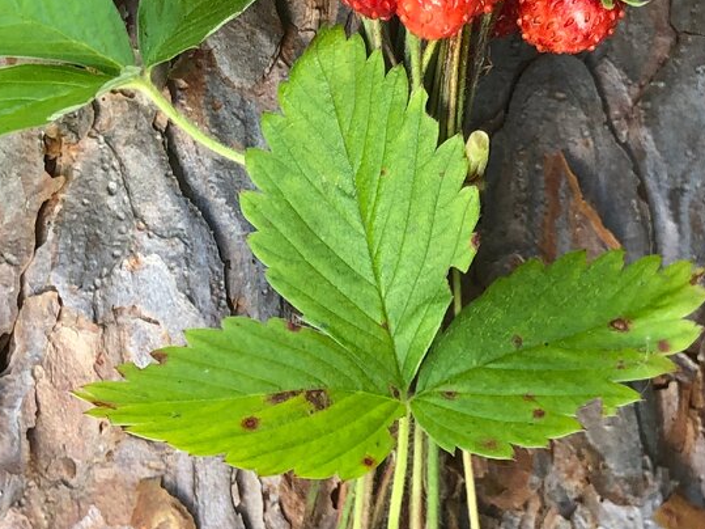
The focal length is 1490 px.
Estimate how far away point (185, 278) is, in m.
0.22
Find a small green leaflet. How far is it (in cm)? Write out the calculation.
Location: (361, 206)
Endpoints: (323, 33), (402, 390)
Size in the image = sqrt((402 - 323)**2 + (390 - 33)**2) = 366 px
Physical size ~ 4.9 cm
Depth = focal length * physical size / size in the image = 1490 * 4.9 / 366 = 19.9 cm
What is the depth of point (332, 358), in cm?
19.7
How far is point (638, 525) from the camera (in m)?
0.21
